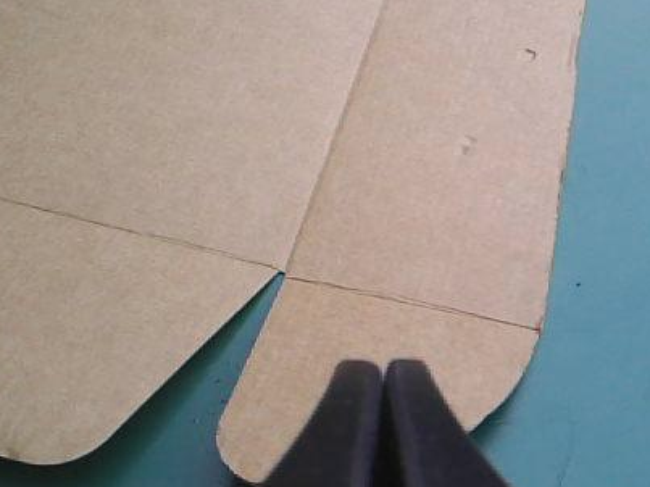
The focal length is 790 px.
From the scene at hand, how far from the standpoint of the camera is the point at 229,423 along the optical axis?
0.880ft

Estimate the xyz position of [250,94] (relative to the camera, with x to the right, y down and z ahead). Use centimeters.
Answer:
(-3.3, -6.7, 35.7)

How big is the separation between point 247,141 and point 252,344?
0.096 metres

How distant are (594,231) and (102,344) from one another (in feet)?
0.629

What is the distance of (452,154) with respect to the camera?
336 mm

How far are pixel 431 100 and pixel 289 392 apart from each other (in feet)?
0.501

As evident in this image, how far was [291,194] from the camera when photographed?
1.062 feet

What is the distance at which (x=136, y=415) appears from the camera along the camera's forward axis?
27.3 cm

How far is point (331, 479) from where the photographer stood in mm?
86

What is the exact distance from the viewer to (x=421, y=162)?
1.096 feet

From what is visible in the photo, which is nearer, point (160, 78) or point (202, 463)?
point (202, 463)

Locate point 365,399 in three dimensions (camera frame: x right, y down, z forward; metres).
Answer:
(0.005, 0.020, 0.104)

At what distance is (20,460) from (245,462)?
71 mm

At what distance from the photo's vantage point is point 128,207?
1.048 feet

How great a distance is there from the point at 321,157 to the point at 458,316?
0.092m

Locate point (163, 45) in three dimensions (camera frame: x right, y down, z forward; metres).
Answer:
(-0.075, -0.092, 0.374)

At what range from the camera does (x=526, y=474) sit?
260mm

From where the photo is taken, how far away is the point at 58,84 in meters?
0.358

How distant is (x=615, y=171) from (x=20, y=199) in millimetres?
243
